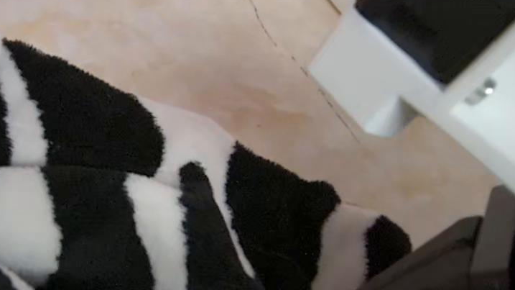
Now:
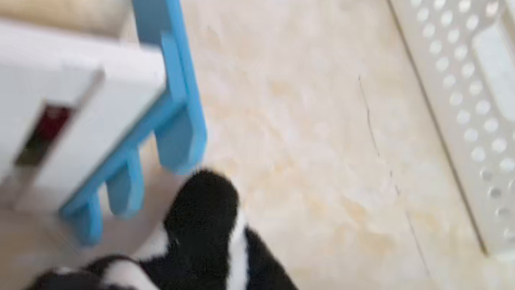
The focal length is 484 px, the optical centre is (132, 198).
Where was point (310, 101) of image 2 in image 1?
[184, 6]
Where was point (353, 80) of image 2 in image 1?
out of view
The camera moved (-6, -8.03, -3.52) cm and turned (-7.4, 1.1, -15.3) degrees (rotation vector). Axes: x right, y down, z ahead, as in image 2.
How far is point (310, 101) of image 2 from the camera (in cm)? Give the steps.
Same point in image 1: (184, 6)
Lens distortion: small, but non-square pixels can throw off triangulation
Depth ≈ 33.3 cm
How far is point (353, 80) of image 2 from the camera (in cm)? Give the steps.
Same point in image 1: out of view, so can't triangulate
Depth ≈ 36.5 cm
